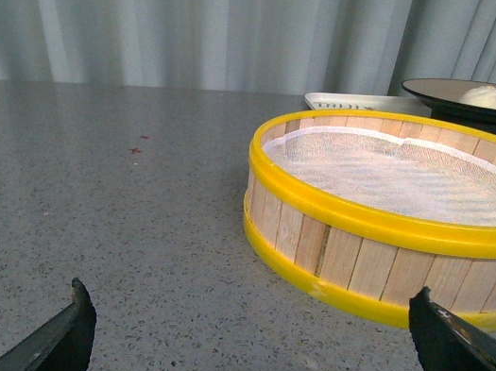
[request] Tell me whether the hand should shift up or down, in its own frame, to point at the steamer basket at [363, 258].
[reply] down
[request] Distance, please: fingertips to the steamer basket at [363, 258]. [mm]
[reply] around 123 mm
